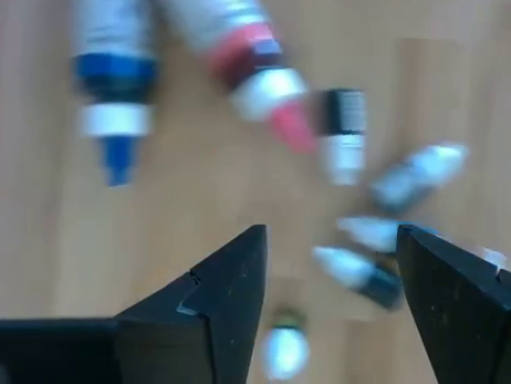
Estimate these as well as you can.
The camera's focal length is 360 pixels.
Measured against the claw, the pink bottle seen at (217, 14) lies left.
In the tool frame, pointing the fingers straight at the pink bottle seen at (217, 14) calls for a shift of 0.049 m to the left and 0.070 m up.
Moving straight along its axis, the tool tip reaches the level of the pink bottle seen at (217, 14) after 0.078 m.
